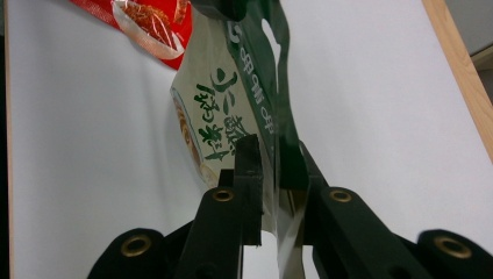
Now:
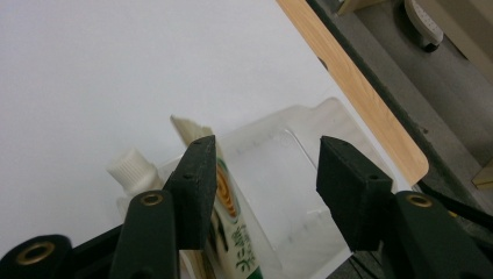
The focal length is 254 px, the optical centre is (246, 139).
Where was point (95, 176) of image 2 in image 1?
out of view
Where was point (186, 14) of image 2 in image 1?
[377, 151]
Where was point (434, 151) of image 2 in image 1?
out of view
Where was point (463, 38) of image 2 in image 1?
out of view
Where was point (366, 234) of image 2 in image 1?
on the gripper
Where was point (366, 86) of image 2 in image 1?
out of view
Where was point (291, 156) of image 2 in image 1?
out of view
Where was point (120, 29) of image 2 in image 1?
hidden
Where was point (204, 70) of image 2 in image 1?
hidden
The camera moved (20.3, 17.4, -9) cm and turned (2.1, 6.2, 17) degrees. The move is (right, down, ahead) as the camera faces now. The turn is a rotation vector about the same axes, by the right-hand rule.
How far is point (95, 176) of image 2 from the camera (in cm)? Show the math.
Same point in image 1: out of view, so can't triangulate
Depth ≈ 26.4 cm
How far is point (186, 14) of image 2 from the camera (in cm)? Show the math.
Same point in image 1: (377, 151)
Lens distortion: small
With the camera's turn undone = (377, 151) rotated by (-2.1, -6.2, -17) degrees = (343, 126)
Disparity in x = 343 − 186 = 157 px
Pixels from centre = 343 − 246 = 97 px
Depth = (focal length × move right − pixels from centre × move ahead) / disparity = (254 × 20.3 − 97 × (-9)) / 157 = (5156.2 − (-873)) / 157 = 6029.2 / 157 = 38.4 cm
